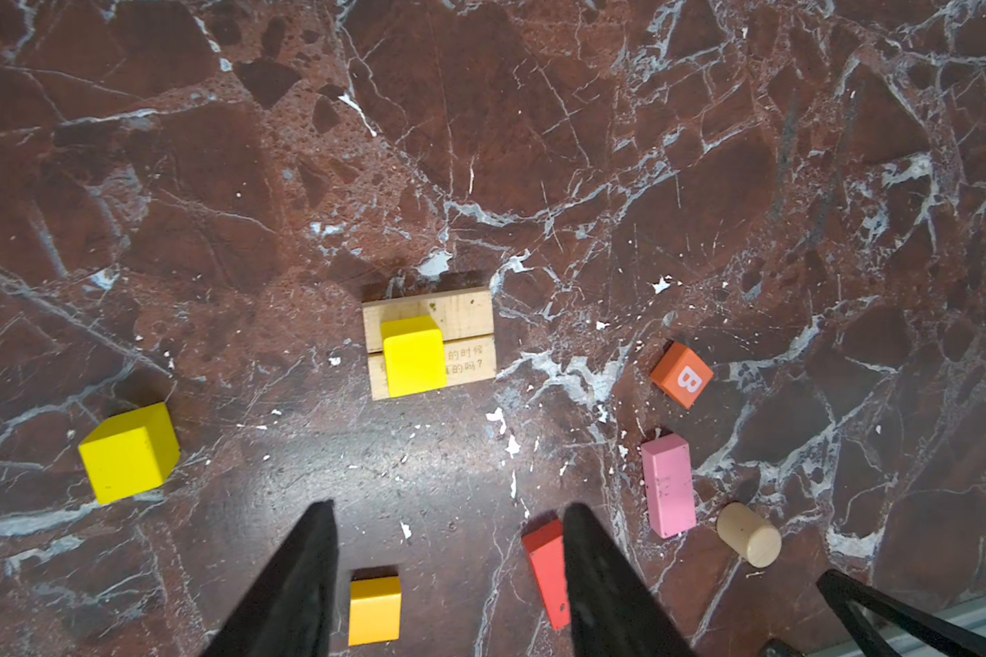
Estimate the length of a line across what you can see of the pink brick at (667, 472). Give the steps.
Physical size ~ 6.7 cm
Endpoints: (663, 436), (674, 535)
Size in pixels = sqrt((674 - 663)**2 + (535 - 436)**2) = 100 px
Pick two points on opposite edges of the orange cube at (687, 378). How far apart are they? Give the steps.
Physical size ~ 3.4 cm
Endpoints: (661, 359), (702, 389)
Size in pixels = sqrt((702 - 661)**2 + (389 - 359)**2) = 51 px
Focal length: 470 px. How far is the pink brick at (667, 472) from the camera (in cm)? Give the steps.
Depth = focal length * physical size / size in pixels = 470 * 6.7 / 100 = 31.5 cm
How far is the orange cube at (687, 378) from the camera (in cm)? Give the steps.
Depth = focal length * physical size / size in pixels = 470 * 3.4 / 51 = 31.3 cm
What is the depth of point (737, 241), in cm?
32.8
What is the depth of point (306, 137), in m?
0.255
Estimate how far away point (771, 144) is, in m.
0.325
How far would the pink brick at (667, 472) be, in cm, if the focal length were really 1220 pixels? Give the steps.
Depth = focal length * physical size / size in pixels = 1220 * 6.7 / 100 = 81.7 cm
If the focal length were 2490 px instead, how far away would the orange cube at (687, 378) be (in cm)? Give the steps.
Depth = focal length * physical size / size in pixels = 2490 * 3.4 / 51 = 166.0 cm
